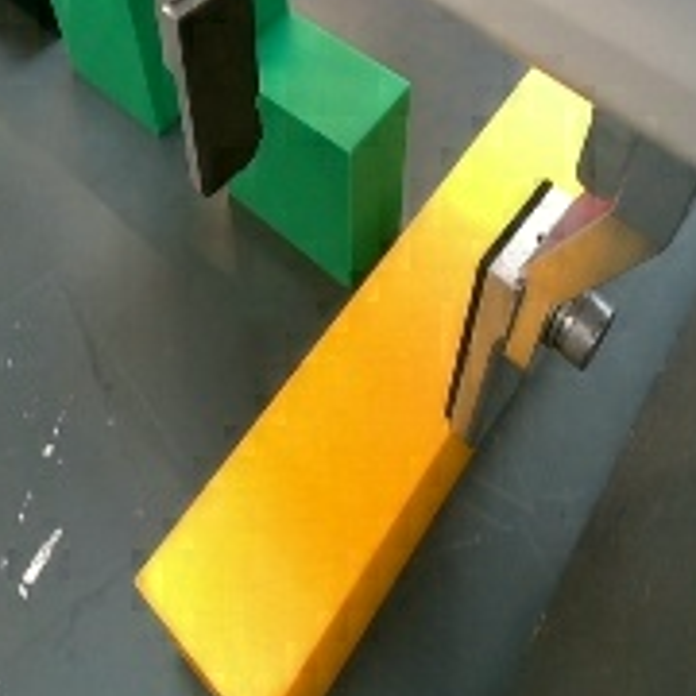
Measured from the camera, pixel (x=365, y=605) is 14cm away.
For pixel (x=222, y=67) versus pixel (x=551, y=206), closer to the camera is pixel (x=551, y=206).
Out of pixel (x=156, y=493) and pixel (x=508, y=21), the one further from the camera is pixel (x=156, y=493).
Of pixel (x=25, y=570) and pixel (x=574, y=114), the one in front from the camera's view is pixel (x=25, y=570).
